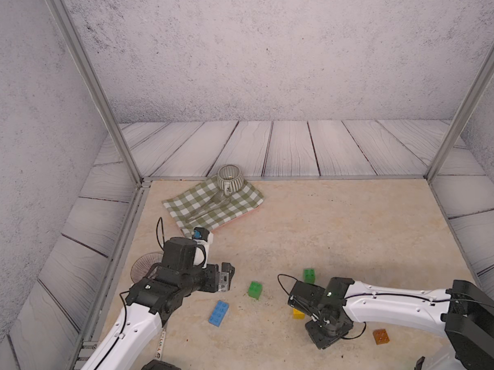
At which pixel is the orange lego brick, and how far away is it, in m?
(380, 336), 0.827 m
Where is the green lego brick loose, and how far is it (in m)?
(254, 288), 0.900 m
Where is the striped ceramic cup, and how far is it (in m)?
(230, 180), 1.131 m
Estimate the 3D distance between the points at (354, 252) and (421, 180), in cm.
47.7
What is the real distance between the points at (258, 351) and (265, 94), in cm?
77.2
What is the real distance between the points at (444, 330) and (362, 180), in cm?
85.3
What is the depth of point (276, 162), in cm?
122.1
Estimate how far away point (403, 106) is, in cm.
104.0
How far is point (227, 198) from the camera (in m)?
1.138
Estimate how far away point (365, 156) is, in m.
1.205
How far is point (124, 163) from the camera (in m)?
1.174
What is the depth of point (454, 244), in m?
1.040
